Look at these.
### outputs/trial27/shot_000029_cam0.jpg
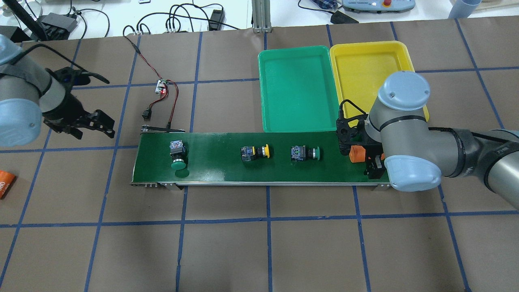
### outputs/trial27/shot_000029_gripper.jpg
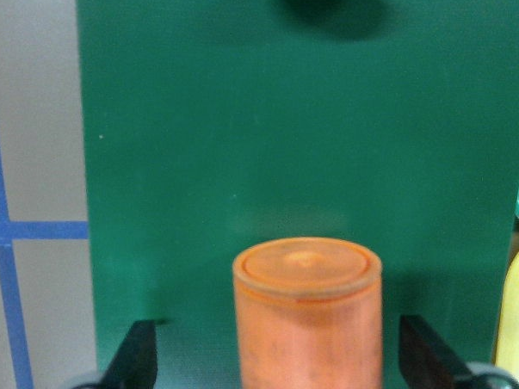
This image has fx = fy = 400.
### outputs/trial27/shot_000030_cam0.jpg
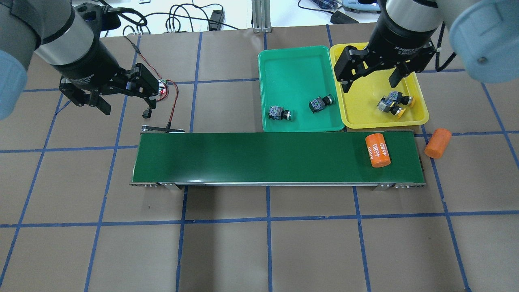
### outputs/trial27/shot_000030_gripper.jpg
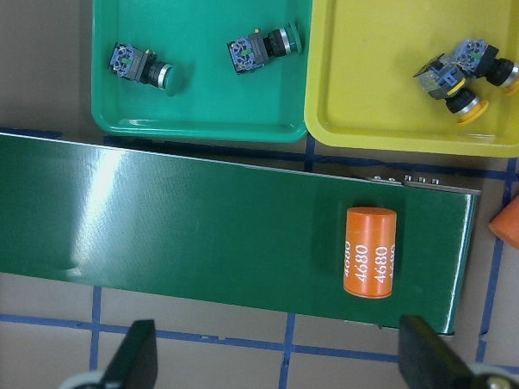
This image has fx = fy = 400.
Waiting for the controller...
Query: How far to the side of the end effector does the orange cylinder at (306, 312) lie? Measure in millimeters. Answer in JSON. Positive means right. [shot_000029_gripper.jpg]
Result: {"right_mm": 7}
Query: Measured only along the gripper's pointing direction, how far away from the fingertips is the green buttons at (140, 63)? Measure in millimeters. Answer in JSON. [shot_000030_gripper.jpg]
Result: {"value_mm": 300}
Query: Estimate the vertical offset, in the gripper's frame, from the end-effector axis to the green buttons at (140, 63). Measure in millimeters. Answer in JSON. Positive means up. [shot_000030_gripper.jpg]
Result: {"up_mm": 157}
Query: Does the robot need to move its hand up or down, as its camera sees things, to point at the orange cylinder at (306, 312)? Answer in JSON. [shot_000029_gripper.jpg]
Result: {"value": "up"}
